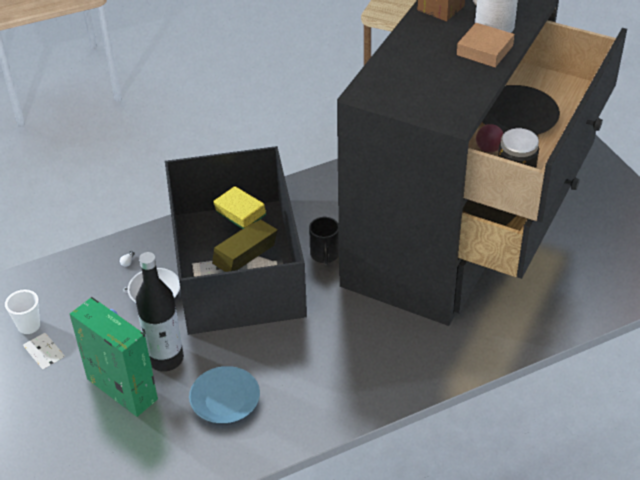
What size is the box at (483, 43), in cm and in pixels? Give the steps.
Real size: about 9.1 cm
Endpoints: (463, 37), (507, 51)
Size in the image = sqrt((507 - 463)^2 + (51 - 37)^2) = 46 px
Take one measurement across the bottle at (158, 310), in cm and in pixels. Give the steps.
Real size: about 7.5 cm
Endpoints: (138, 315), (175, 307)
Size in the image = sqrt((175 - 138)^2 + (315 - 307)^2) = 38 px
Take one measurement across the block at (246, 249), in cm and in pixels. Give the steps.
Real size: about 6.5 cm
Endpoints: (236, 234), (253, 259)
Size in the image = sqrt((253 - 236)^2 + (259 - 234)^2) = 30 px
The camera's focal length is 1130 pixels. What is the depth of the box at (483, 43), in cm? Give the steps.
Distance = focal length * real size / size in the image = 1130 * 9.1 / 46 = 223.5 cm
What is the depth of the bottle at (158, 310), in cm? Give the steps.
Distance = focal length * real size / size in the image = 1130 * 7.5 / 38 = 223.0 cm
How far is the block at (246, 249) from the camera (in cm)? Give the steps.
Distance = focal length * real size / size in the image = 1130 * 6.5 / 30 = 244.8 cm
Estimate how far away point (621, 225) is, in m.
2.618
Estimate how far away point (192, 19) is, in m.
4.751
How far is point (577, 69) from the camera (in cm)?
243.0
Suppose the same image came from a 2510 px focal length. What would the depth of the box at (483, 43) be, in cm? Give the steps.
Distance = focal length * real size / size in the image = 2510 * 9.1 / 46 = 496.5 cm
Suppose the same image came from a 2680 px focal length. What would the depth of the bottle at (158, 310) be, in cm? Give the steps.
Distance = focal length * real size / size in the image = 2680 * 7.5 / 38 = 528.9 cm
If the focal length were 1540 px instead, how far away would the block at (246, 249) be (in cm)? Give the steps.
Distance = focal length * real size / size in the image = 1540 * 6.5 / 30 = 333.7 cm
